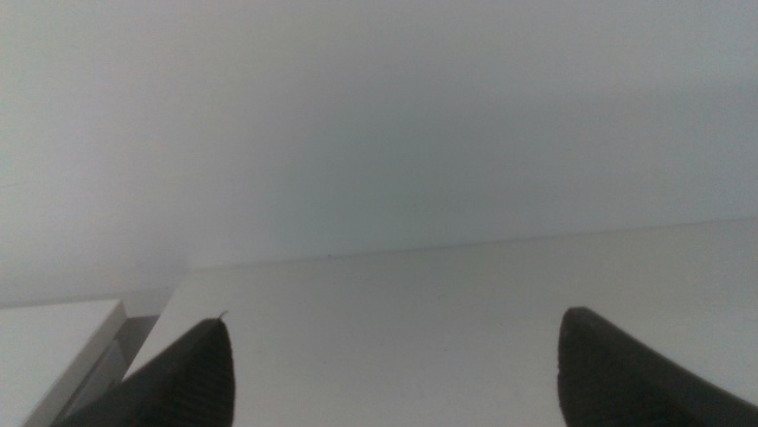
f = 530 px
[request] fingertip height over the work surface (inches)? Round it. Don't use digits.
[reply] Eight inches.
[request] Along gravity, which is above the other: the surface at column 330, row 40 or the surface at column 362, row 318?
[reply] The surface at column 330, row 40.
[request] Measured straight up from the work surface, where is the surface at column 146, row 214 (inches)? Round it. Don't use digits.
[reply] Three inches.
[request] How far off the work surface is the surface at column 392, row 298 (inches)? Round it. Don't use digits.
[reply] Zero inches.
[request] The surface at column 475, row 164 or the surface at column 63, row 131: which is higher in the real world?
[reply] The surface at column 63, row 131.
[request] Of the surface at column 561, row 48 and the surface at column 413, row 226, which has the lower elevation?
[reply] The surface at column 413, row 226.
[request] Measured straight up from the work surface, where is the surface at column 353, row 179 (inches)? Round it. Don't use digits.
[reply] Four inches.
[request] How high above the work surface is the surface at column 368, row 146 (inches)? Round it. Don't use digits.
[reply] Five inches.
